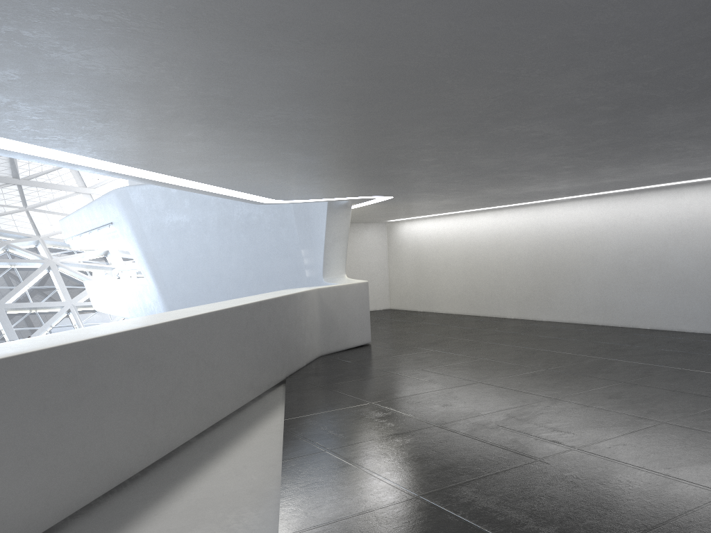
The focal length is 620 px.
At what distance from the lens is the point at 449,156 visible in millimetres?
9788

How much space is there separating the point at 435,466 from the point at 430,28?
4.74m

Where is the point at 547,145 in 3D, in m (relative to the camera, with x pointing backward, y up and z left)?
(-9.32, 1.83, -2.91)

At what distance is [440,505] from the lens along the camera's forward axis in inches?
229

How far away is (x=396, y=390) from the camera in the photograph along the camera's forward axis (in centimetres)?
1088

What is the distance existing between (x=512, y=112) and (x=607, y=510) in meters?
4.20

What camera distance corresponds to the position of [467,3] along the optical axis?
12.5ft

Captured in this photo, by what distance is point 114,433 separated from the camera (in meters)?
6.81

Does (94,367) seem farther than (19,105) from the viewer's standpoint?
Yes

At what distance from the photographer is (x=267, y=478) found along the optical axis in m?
7.05

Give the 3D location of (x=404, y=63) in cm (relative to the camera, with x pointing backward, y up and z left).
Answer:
(-488, 161, -39)

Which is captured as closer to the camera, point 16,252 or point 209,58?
point 209,58

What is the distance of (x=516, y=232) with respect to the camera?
68.9 feet

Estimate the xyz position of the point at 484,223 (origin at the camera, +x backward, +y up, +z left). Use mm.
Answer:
(-22241, 1567, -4677)

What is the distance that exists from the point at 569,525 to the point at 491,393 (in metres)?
5.06

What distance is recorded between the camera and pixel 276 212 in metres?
21.3

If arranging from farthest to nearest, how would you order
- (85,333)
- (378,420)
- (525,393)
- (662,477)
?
(525,393), (378,420), (85,333), (662,477)

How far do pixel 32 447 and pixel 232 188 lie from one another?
6.51 metres

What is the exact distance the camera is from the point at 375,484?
643cm

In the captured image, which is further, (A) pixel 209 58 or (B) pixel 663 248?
(B) pixel 663 248

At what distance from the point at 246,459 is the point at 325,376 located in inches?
187

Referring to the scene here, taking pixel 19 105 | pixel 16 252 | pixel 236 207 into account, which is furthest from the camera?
pixel 16 252

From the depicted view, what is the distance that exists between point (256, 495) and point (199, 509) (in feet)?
1.99
